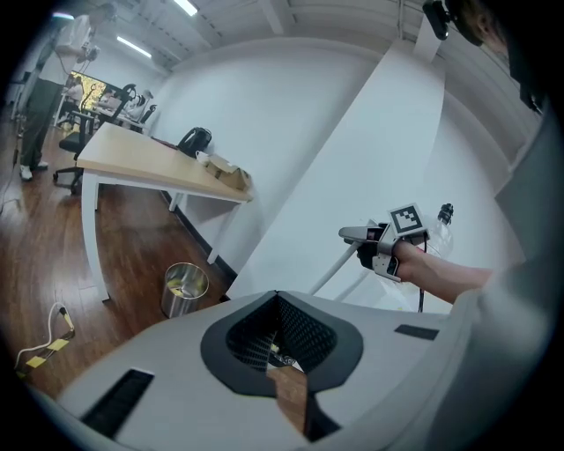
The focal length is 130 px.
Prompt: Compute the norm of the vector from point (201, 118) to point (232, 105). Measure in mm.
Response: 511 millimetres.

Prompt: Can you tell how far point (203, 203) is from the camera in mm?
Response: 1263 millimetres.

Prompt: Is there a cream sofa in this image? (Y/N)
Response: N.

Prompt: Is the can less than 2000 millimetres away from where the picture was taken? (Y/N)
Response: Y.

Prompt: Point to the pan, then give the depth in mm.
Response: Not in view.

